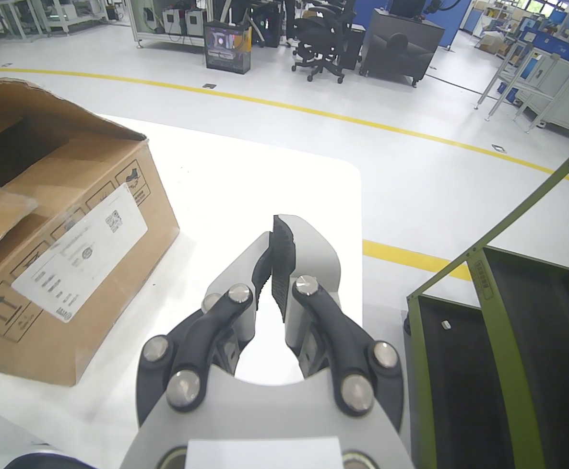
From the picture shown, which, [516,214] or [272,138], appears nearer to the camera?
[516,214]

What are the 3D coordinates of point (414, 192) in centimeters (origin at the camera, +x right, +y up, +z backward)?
(88.3, 28.4, -158.7)

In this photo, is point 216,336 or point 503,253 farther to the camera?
point 503,253

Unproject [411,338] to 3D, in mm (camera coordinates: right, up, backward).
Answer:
(480, -397, -869)

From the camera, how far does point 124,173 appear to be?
0.771ft

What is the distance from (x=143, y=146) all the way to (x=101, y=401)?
28.2 cm

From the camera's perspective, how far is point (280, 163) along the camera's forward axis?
1.708 ft

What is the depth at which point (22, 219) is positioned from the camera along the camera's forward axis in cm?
16.9

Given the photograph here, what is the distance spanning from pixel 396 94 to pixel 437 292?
260.9 centimetres

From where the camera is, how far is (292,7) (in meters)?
3.377

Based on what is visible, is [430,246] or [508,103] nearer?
[430,246]

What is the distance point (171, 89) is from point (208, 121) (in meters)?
0.725

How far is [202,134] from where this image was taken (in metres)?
0.558

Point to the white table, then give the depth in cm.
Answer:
(246, 190), 45.4 cm

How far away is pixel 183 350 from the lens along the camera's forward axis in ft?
0.211

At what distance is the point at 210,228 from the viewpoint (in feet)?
1.267

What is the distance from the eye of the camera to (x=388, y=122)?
2214 mm

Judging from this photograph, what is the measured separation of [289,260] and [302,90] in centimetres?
280.6

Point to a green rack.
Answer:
(510,410)
